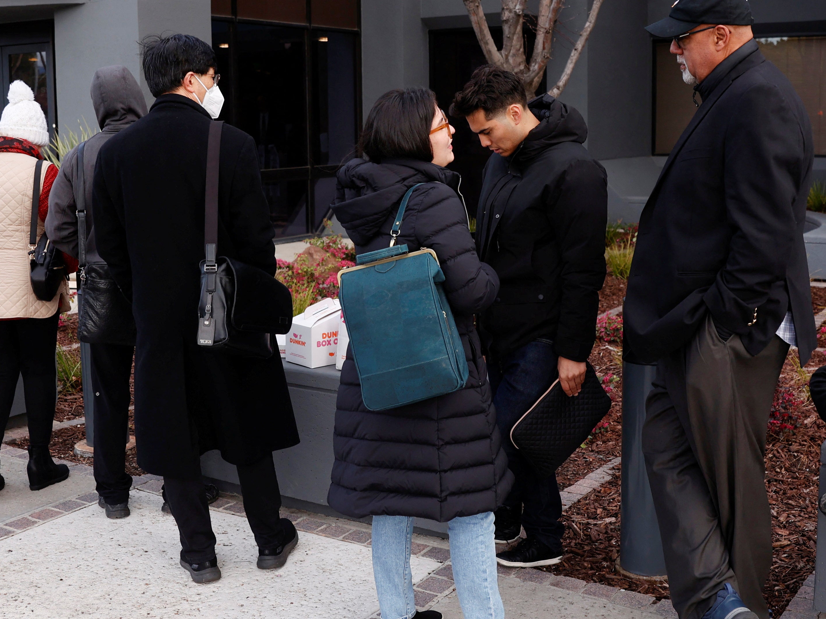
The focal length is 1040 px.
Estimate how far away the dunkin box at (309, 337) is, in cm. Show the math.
Opposite edges: (319, 300), (319, 367)
Physical span ≈ 31.8 cm
Span in pixels = 367 − 300 = 67 px
Distance = focal length × physical span / span in pixels = 1040 × 31.8 / 67 = 493.6 cm
